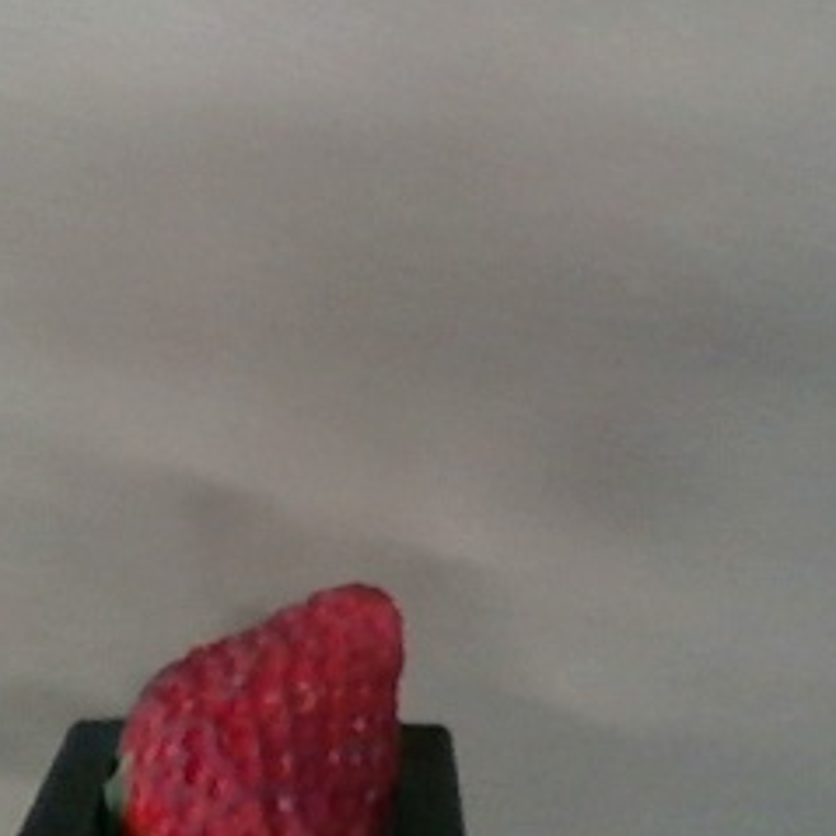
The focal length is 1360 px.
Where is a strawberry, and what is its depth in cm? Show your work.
Location: (257, 771)
Endpoints: (121, 763), (397, 772)
Size in the image = √((397 − 121)² + (772 − 763)²) = 276 px
Real size ≈ 2.9 cm
Depth = focal length × real size ÷ size in the image = 1360 × 2.9 ÷ 276 = 14.3 cm
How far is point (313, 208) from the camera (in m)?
0.159
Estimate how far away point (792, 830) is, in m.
0.179
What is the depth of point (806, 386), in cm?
16.5
